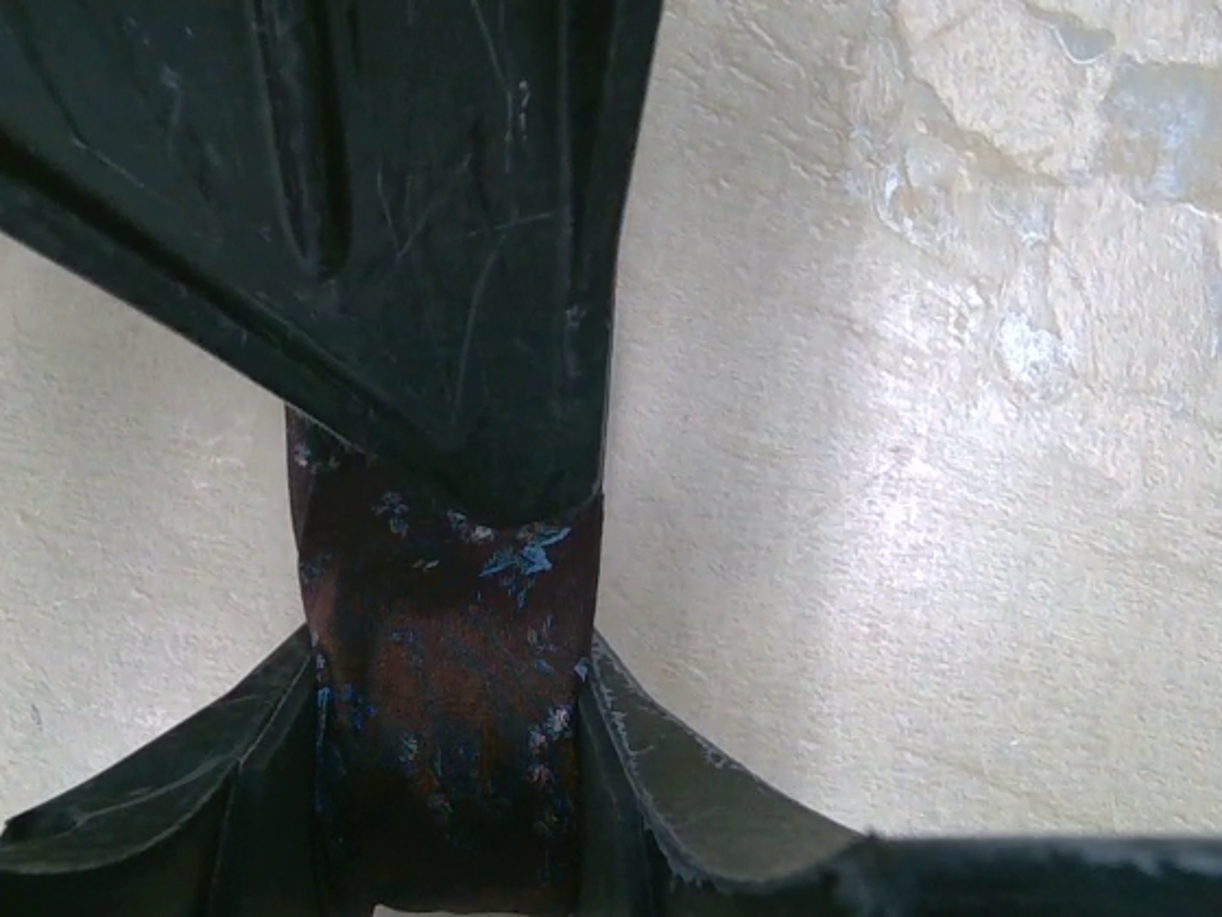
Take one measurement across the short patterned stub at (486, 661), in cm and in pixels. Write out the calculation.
Actual span ≈ 3.3 cm
Opposite edges: (319, 668), (585, 658)
Span in pixels = √((585 - 319)² + (668 - 658)²) = 266 px
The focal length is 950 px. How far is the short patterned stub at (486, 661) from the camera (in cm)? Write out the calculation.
Distance from the camera = focal length · actual span / span in pixels = 950 · 3.3 / 266 = 11.8 cm
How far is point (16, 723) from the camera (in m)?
0.16
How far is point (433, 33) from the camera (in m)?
0.07
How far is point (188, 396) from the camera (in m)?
0.16
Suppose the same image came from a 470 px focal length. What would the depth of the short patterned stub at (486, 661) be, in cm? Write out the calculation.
Distance from the camera = focal length · actual span / span in pixels = 470 · 3.3 / 266 = 5.8 cm
